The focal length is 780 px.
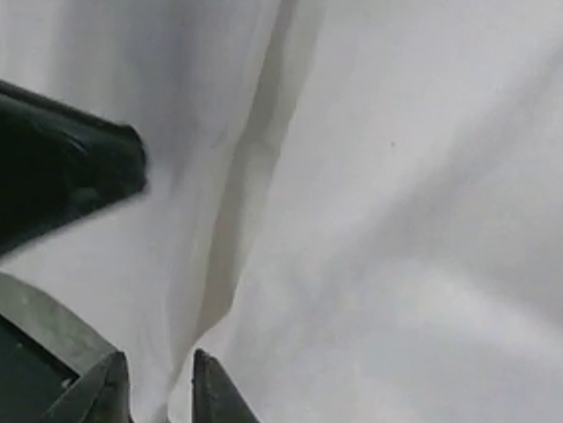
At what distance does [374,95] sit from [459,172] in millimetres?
27

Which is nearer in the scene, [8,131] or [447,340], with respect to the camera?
[8,131]

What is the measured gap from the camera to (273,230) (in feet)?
0.709

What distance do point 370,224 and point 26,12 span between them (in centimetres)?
14.5

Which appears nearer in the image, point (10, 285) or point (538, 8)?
point (538, 8)

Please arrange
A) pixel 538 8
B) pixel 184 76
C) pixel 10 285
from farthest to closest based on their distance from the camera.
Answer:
pixel 10 285, pixel 184 76, pixel 538 8

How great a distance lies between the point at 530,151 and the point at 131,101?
123 millimetres

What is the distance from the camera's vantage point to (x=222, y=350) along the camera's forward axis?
0.243 metres

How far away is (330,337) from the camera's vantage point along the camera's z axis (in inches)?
8.38

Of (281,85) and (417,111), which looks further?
(281,85)

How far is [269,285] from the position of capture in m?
0.222

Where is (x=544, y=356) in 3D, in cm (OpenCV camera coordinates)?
(5.7, 3.2, 17.6)

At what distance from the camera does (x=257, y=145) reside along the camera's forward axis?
212 millimetres

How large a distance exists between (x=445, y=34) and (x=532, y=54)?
0.019 metres

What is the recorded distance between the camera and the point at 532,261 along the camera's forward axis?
0.566 ft

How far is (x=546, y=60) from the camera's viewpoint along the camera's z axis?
0.161 metres

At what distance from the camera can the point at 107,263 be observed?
0.269 meters

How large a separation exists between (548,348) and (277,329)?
0.253ft

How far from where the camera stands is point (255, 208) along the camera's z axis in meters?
0.219

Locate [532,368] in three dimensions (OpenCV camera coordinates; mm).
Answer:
(56, 35, 179)

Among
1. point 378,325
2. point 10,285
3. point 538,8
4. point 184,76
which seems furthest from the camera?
point 10,285

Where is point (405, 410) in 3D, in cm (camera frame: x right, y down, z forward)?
(3.2, 5.2, 20.3)
